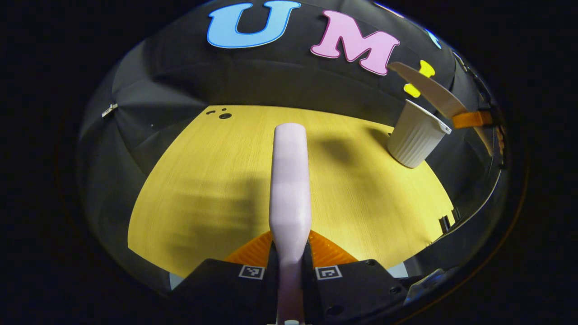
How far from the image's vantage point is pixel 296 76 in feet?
1.573

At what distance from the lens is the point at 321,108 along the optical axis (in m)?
0.620

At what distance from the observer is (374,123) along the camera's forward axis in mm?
661

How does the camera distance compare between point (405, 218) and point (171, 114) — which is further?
point (171, 114)

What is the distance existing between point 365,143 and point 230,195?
0.490 m

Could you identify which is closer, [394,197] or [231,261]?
[231,261]

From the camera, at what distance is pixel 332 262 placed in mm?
78

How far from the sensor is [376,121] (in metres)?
0.662

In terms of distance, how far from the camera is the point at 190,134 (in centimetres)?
40.8

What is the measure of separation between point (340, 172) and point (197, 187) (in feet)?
1.166

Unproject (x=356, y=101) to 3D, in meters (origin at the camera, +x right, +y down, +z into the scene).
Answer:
(0.326, -0.349, 0.569)

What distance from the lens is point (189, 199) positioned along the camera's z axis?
25.2 centimetres

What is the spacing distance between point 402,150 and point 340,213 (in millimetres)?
393

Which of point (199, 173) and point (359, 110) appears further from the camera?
point (359, 110)

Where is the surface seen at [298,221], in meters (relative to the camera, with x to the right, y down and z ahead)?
(0.007, 0.048, 0.102)

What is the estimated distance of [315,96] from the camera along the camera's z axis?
0.568 metres

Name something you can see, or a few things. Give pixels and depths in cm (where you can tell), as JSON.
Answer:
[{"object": "yellow desktop", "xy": [212, 171], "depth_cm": 31.4}, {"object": "small broom", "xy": [290, 181], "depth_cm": 11.8}, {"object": "ribbed white garbage bin", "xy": [415, 140]}, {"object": "dustpan", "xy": [426, 88]}]

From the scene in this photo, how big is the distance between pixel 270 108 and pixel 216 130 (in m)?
0.280
